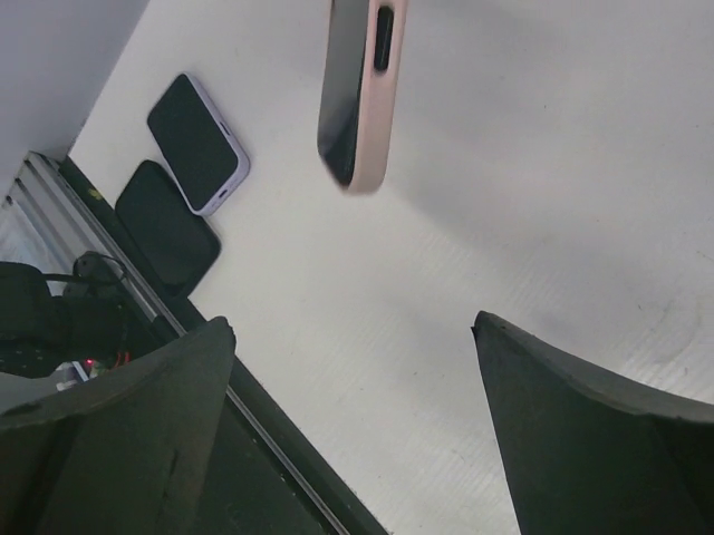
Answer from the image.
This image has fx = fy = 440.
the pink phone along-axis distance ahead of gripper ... 65 mm
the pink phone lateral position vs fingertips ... right by 4 mm
